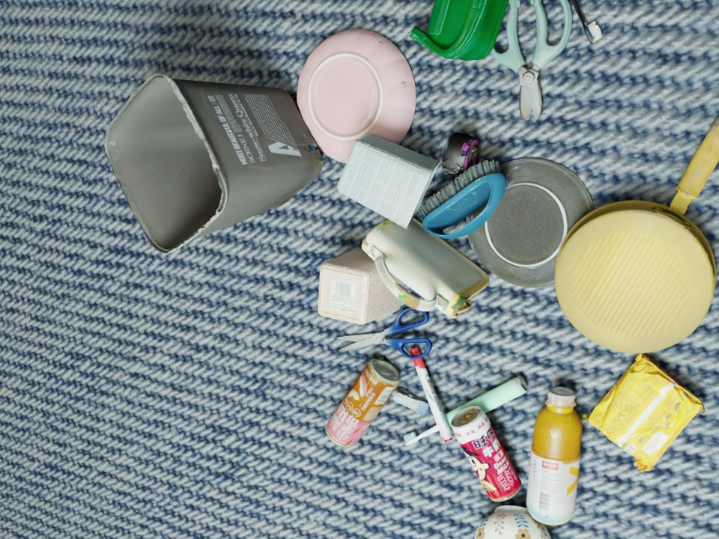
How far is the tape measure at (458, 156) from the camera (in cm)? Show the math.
Endpoints: (458, 132), (458, 175)
Real size ≈ 5.8 cm
Size in the image = 175 - 132 = 43 px
Focal length ≈ 690 px
Distance from the camera = focal length * real size / size in the image = 690 * 5.8 / 43 = 93.1 cm
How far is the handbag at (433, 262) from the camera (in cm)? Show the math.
Endpoints: (369, 231), (471, 307)
Real size ≈ 17.1 cm
Size in the image = sqrt((471 - 369)^2 + (307 - 231)^2) = 127 px
Distance from the camera = focal length * real size / size in the image = 690 * 17.1 / 127 = 92.9 cm
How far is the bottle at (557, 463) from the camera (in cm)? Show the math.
Endpoints: (563, 386), (547, 525)
Real size ≈ 19.3 cm
Size in the image = sqrt((563 - 547)^2 + (525 - 386)^2) = 140 px
Distance from the camera = focal length * real size / size in the image = 690 * 19.3 / 140 = 95.1 cm
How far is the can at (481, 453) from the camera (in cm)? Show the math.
Endpoints: (462, 408), (509, 499)
Real size ≈ 14.6 cm
Size in the image = sqrt((509 - 462)^2 + (499 - 408)^2) = 102 px
Distance from the camera = focal length * real size / size in the image = 690 * 14.6 / 102 = 98.8 cm
